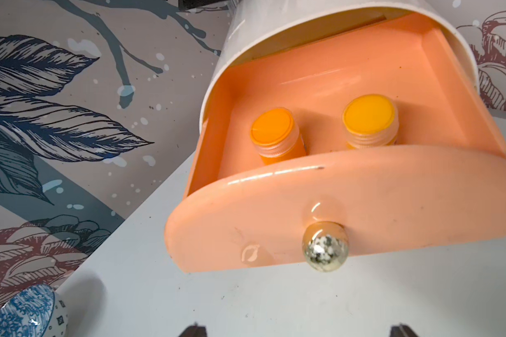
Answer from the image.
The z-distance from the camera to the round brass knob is 12.7 centimeters.
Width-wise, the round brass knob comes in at 2.1 centimeters.
